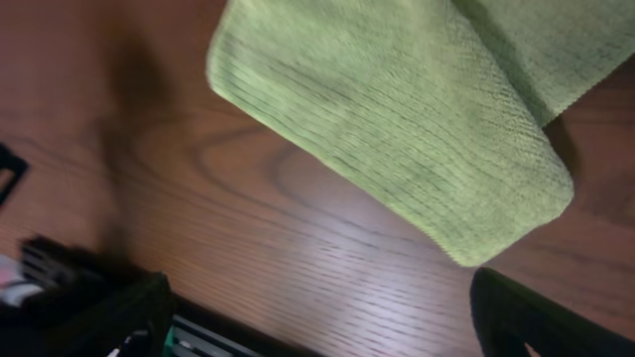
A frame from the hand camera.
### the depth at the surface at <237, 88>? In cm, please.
Around 29.3 centimetres.

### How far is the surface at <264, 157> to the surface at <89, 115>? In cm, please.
It comes to 27.4 centimetres.

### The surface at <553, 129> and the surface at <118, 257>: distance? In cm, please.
Around 46.5 centimetres.

